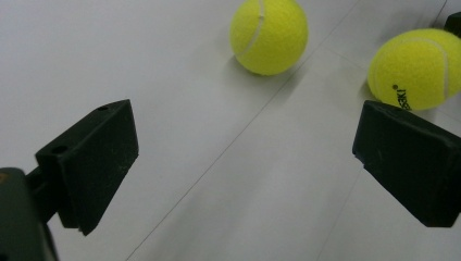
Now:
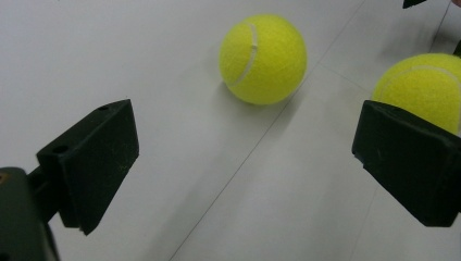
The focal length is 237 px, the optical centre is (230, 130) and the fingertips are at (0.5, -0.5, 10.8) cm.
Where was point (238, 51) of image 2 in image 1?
[247, 22]
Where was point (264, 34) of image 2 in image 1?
[270, 6]
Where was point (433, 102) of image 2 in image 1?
[420, 69]
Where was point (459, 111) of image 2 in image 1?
[444, 76]
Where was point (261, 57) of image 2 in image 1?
[267, 26]
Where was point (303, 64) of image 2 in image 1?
[305, 36]
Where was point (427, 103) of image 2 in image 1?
[415, 70]
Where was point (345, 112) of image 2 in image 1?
[344, 87]
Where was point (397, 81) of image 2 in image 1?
[389, 53]
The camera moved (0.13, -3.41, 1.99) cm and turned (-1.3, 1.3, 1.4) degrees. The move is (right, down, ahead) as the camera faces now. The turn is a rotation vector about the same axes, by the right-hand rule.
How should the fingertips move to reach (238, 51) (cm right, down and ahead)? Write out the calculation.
Same point in image 1: (247, 22)
Lens distortion: small
Without the rotation = (247, 22) rotated by (1.3, -1.3, -1.4) degrees = (239, 15)
Disparity in y = 15 - 51 = -36 px
Pixels from centre = 15 - 130 = -115 px
Depth = (focal length × move down - pixels from centre × move ahead) / disparity = (237 × (-3.41) - (-115) × 1.99) / (-36) = (-808.17 - (-228.85)) / (-36) = -579.32 / (-36) = 16.1 cm
Right of the camera = (x - centre x) × depth / focal length = (238 - 230) × 16.1 / 237 = 0.5 cm
Down from the camera = (y - centre y) × depth / focal length = (51 - 130) × 16.1 / 237 = -5.4 cm
Offset = (right, down, depth) - fingertips = (0.5, -5.4, 16.1) - (0.5, -0.5, 10.8) = (0.0, -4.9, 5.3) cm
Is that point where the fingertips would close? no
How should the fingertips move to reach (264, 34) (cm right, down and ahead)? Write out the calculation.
Same point in image 1: (270, 6)
Lens distortion: small
Without the rotation = (270, 6) rotated by (1.3, -1.3, -1.4) degrees = (262, -1)
Disparity in y = -1 - 34 = -35 px
Pixels from centre = -1 - 130 = -131 px
Depth = (focal length × move down - pixels from centre × move ahead) / disparity = (237 × (-3.41) - (-131) × 1.99) / (-35) = (-808.17 - (-260.69)) / (-35) = -547.48 / (-35) = 15.6 cm
Right of the camera = (x - centre x) × depth / focal length = (264 - 230) × 15.6 / 237 = 2.2 cm
Down from the camera = (y - centre y) × depth / focal length = (34 - 130) × 15.6 / 237 = -6.3 cm
Offset = (right, down, depth) - fingertips = (2.2, -6.3, 15.6) - (0.5, -0.5, 10.8) = (1.7, -5.8, 4.8) cm
Is that point where the fingertips would close? no
